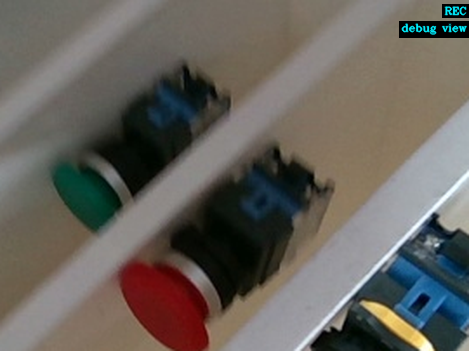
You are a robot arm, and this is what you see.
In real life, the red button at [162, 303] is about 0.037 m long.
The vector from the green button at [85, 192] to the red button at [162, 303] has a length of 0.073 m.
